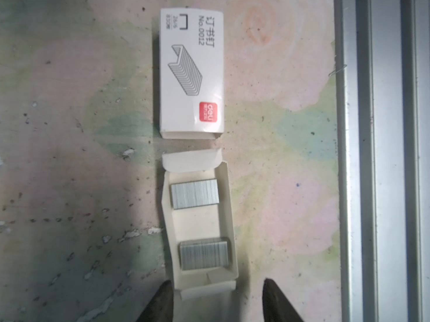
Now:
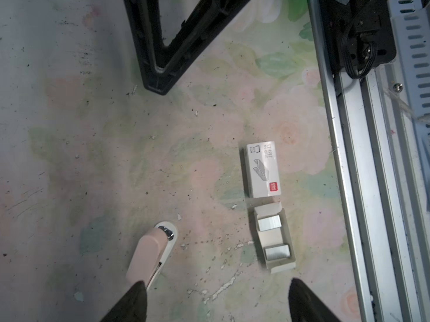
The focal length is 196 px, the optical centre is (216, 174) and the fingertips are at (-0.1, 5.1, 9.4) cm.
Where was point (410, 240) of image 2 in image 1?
out of view
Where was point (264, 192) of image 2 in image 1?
[186, 122]
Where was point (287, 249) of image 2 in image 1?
[224, 250]
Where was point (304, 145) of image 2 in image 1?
[285, 51]
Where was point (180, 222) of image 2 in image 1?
out of view
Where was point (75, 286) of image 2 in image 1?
out of view
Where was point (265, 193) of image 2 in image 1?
[187, 123]
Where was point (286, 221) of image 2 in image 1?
[228, 193]
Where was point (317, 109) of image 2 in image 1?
out of view
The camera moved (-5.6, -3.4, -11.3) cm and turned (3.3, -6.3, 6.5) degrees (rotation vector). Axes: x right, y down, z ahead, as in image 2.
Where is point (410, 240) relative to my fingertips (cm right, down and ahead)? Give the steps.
Same point in image 1: out of view, so can't triangulate
Estimated depth ≈ 21.7 cm
Right of the camera ≈ 21.5 cm
Down from the camera ≈ 6.7 cm
Offset = (right, down, depth) − fingertips = (21.5, 6.7, 21.7) − (-0.1, 5.1, 9.4) = (21.6, 1.6, 12.3) cm
If I closed now, would that point be between the fingertips? no
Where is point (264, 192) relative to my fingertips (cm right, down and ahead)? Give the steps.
Same point in image 1: (186, 122)
Lens distortion: small
Corrected for the turn = (186, 122) rotated by (-3.3, 6.3, -6.5) degrees = (203, 137)
Parallax in x = 203 − 264 = -61 px
Pixels from centre = 203 − 216 = -13 px
Depth = (focal length × move right − pixels from centre × move ahead) ÷ parallax = (196 × (-5.6) − (-13) × (-11.3)) ÷ (-61) = (-1097.6 − 146.9) ÷ (-61) = -1244.5 ÷ (-61) = 20.4 cm
Right of the camera = (x − centre x) × depth ÷ focal length = (264 − 216) × 20.4 ÷ 196 = 5.0 cm
Down from the camera = (y − centre y) × depth ÷ focal length = (192 − 174) × 20.4 ÷ 196 = 1.9 cm
Offset = (right, down, depth) − fingertips = (5.0, 1.9, 20.4) − (-0.1, 5.1, 9.4) = (5.1, -3.2, 11.0) cm
If I closed now, would that point be between the fingertips? no
